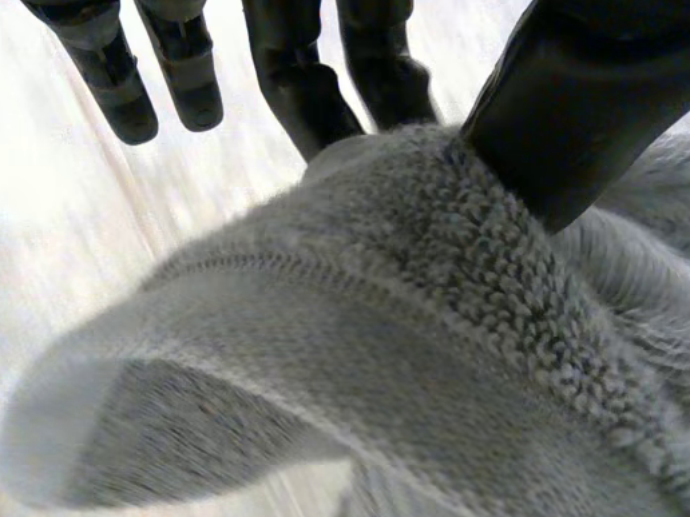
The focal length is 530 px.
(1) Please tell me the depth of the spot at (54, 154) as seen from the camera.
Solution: approximately 641 mm
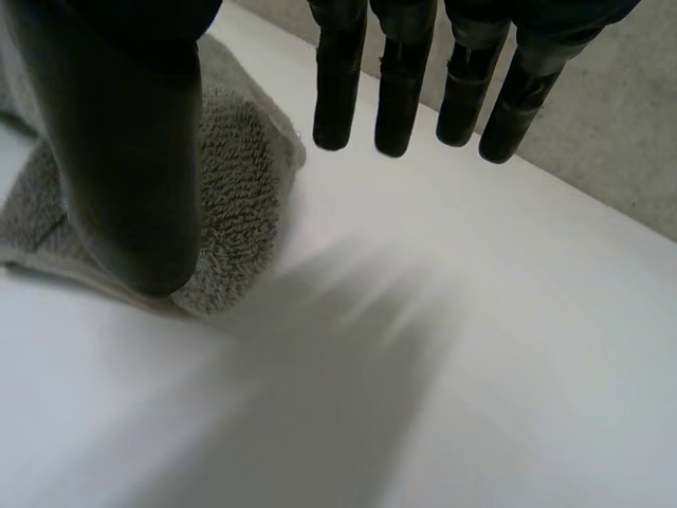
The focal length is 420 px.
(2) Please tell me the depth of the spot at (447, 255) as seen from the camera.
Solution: approximately 451 mm
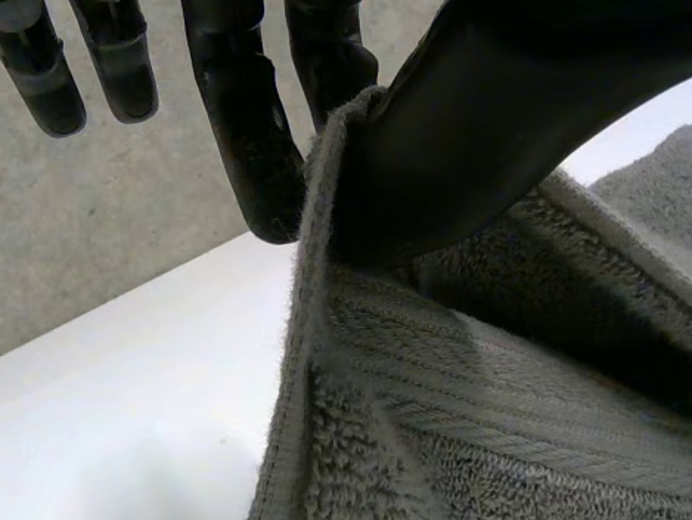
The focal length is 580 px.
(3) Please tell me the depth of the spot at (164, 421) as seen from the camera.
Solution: approximately 399 mm
